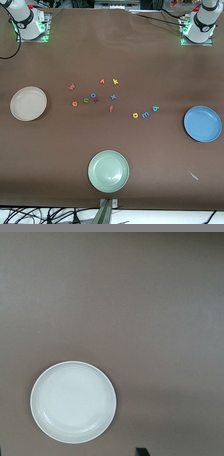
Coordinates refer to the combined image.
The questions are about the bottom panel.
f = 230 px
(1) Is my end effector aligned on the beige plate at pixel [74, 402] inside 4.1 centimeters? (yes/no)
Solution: No.
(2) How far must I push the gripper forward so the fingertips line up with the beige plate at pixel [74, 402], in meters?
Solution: Around 0.377 meters to go.
